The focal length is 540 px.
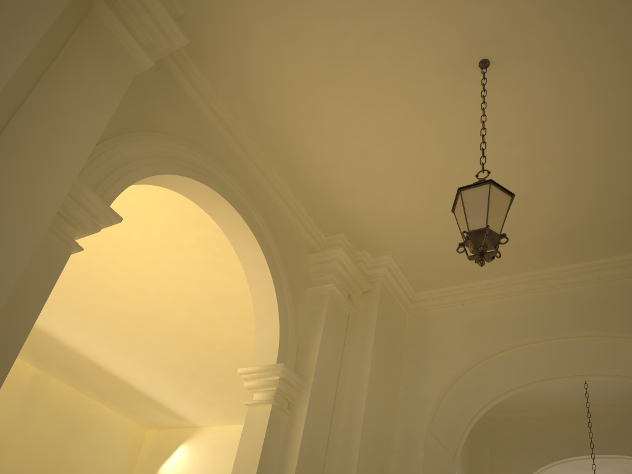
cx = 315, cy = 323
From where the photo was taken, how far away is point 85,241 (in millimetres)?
9173

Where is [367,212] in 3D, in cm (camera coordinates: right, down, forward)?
(70, -150, 731)

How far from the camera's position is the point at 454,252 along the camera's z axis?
7.70m

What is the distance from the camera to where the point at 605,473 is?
11120 mm

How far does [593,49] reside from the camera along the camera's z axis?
16.5 ft

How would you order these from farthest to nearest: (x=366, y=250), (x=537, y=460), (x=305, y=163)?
(x=537, y=460), (x=366, y=250), (x=305, y=163)

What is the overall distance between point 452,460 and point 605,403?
14.0 ft

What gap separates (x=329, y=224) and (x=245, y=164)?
1.56m

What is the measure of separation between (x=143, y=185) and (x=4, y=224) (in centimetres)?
442

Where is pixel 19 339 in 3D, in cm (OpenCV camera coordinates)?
(-209, 12, 381)

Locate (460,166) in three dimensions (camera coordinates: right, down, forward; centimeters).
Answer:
(172, -186, 641)

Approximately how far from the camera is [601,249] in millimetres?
7146

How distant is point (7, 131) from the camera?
3683 millimetres

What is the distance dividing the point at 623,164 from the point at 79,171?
5.58 metres

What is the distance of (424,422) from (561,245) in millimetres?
3017

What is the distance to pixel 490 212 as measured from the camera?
406 centimetres

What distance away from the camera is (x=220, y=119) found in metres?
6.28

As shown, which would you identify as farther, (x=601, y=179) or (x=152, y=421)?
(x=152, y=421)

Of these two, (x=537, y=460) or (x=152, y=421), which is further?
(x=152, y=421)

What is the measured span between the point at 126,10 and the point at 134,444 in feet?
47.1

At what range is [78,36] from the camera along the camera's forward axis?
4.31 m

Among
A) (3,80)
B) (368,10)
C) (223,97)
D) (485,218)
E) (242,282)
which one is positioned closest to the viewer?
(3,80)
